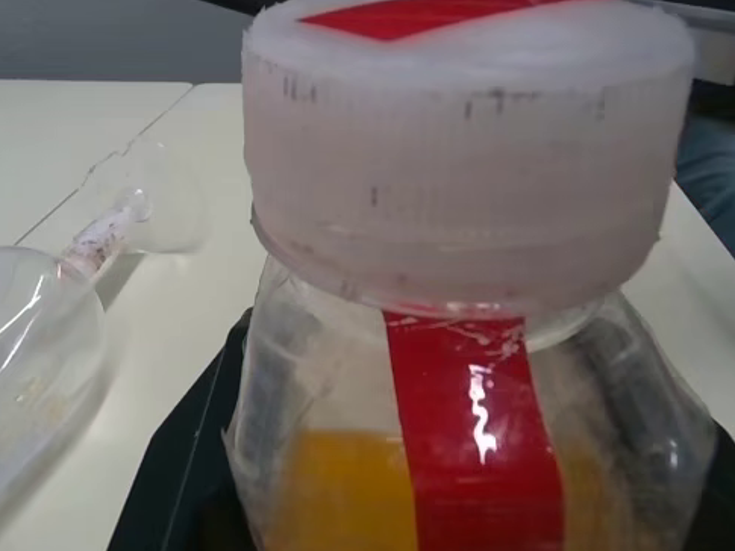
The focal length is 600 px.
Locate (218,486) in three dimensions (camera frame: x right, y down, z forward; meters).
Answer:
(-0.015, 0.022, 0.061)

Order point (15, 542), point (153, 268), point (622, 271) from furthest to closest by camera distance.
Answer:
point (153, 268)
point (15, 542)
point (622, 271)

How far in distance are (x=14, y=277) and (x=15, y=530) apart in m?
0.091

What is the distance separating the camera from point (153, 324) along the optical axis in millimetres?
274

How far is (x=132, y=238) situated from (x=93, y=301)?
0.335ft

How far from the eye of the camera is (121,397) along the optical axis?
23.4 cm

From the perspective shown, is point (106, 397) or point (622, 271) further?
point (106, 397)

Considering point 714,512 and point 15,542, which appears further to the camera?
point 15,542

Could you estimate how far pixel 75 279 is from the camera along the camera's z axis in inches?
9.21

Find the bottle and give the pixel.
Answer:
(461, 347)

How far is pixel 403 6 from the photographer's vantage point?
0.068 m

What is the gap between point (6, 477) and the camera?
20.2 centimetres

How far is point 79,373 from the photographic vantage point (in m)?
0.233

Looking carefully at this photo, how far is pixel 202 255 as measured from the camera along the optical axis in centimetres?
32.2

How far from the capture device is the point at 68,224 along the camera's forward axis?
35.3cm

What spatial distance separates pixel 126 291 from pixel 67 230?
83mm

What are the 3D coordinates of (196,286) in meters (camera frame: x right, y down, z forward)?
(-0.086, 0.006, 0.299)
